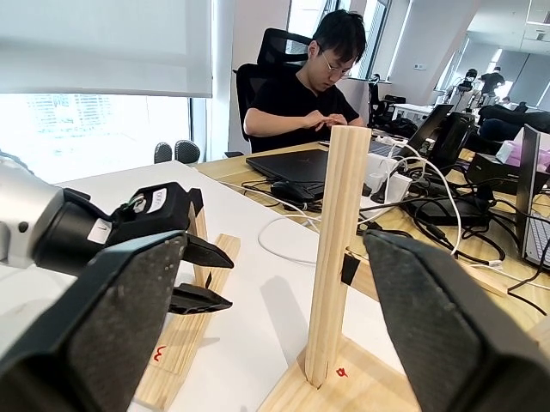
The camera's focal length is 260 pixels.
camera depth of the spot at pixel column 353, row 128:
182 millimetres
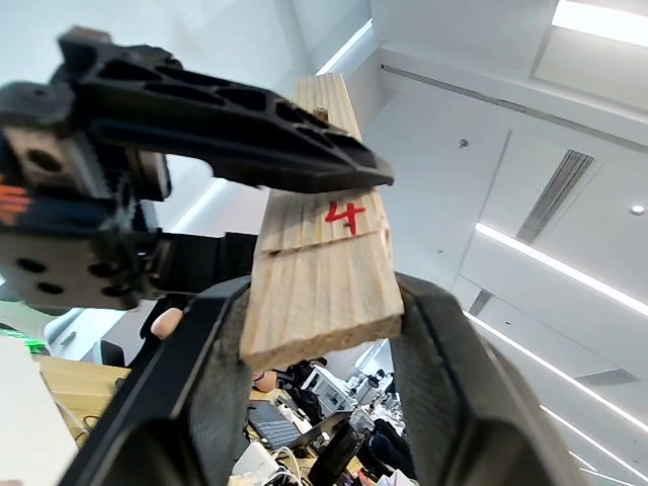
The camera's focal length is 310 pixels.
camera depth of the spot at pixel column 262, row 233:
103 millimetres
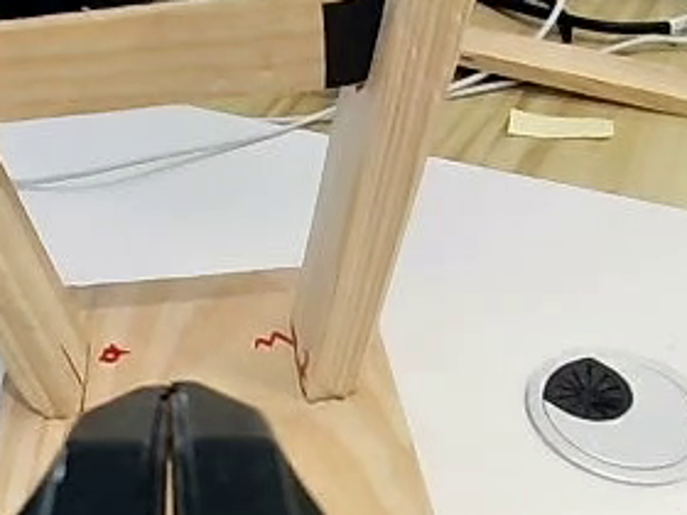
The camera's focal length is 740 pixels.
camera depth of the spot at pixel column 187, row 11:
189 millimetres
